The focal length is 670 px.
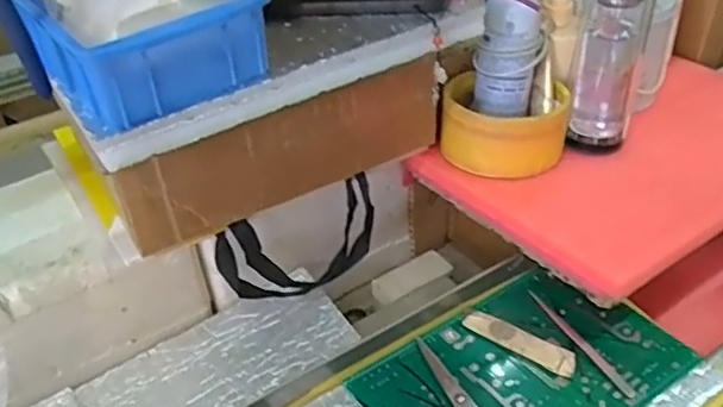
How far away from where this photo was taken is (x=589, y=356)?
1.753 feet

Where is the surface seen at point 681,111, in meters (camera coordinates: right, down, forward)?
(0.342, -0.098, 0.713)

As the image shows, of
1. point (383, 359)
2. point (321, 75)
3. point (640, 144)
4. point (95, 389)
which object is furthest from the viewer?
point (640, 144)

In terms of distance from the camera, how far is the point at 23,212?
63.2 centimetres

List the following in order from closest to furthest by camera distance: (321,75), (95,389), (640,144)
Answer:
(321,75) → (95,389) → (640,144)

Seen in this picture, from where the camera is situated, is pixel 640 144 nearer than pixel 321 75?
No

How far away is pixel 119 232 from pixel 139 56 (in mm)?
231

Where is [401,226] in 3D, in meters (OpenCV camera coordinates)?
(0.046, 0.027, 0.769)

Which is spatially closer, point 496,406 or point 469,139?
point 496,406

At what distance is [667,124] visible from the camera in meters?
0.701

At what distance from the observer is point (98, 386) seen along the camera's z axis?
0.615 metres

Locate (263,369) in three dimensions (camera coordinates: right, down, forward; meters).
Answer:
(-0.091, 0.155, 0.622)

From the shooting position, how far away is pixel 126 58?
0.396 m

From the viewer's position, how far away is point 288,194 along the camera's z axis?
588 mm

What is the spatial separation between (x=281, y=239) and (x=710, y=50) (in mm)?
583

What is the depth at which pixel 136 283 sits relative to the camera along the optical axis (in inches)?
23.58

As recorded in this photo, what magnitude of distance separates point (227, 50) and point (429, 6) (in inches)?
7.39

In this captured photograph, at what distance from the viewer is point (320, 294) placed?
0.673 meters

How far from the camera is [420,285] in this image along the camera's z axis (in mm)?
695

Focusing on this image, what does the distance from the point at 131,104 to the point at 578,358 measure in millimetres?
386

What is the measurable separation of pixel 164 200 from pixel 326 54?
17.2 centimetres

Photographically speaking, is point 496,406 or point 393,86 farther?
point 393,86

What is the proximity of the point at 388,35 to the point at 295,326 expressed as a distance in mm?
298
